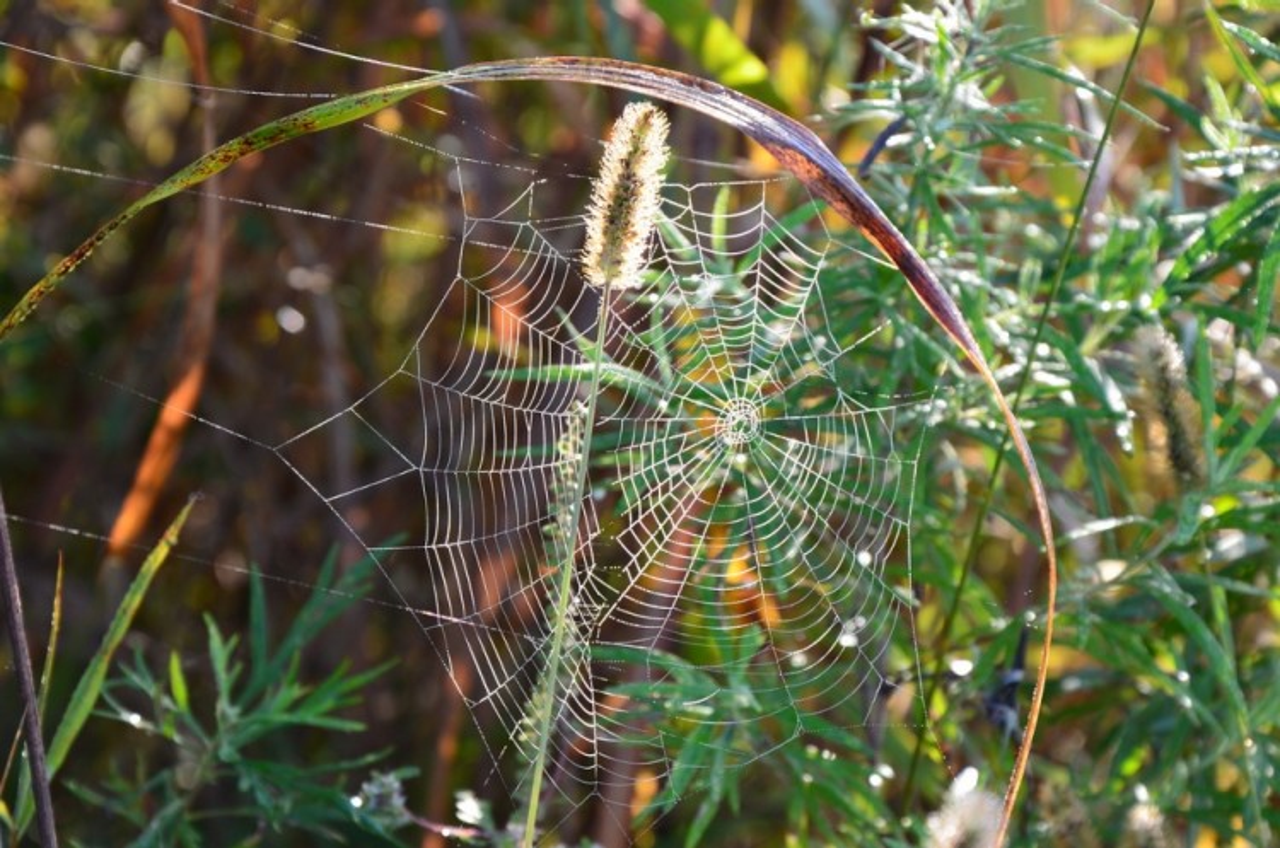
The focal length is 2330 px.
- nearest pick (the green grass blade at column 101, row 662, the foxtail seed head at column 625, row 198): The foxtail seed head
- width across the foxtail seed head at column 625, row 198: 0.017 meters
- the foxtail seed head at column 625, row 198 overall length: 0.047 meters
